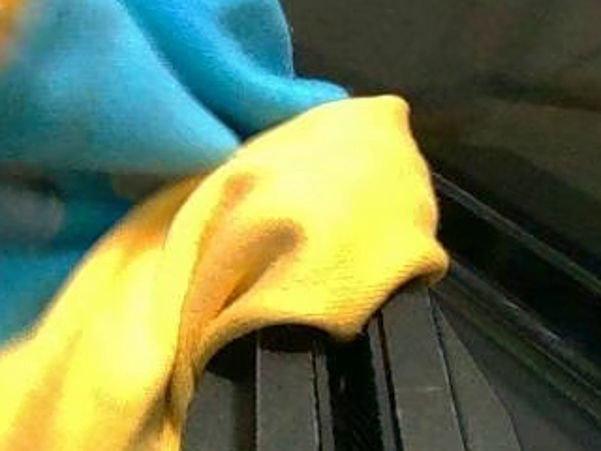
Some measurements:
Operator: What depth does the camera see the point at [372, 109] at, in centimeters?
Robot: The depth is 9.7 cm.
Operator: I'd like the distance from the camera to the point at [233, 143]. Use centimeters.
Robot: I'd say 9.6 cm.
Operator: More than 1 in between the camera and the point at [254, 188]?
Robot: yes
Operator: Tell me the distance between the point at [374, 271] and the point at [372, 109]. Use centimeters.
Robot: About 2.6 cm, straight-line.
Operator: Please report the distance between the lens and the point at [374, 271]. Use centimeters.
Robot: Depth: 8.0 cm.
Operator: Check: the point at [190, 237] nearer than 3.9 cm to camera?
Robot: no
